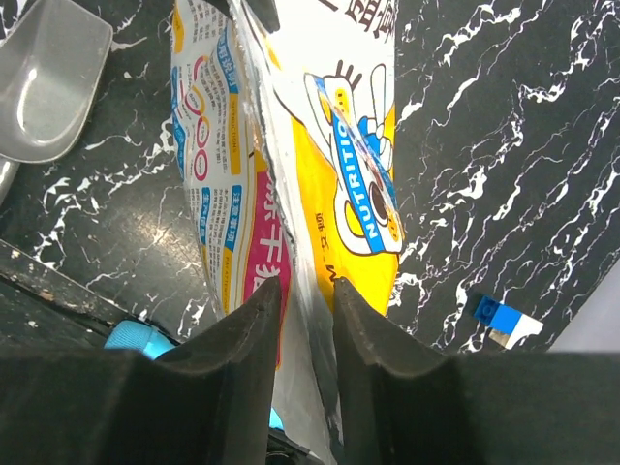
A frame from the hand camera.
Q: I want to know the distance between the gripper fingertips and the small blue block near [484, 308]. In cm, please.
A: 41.0
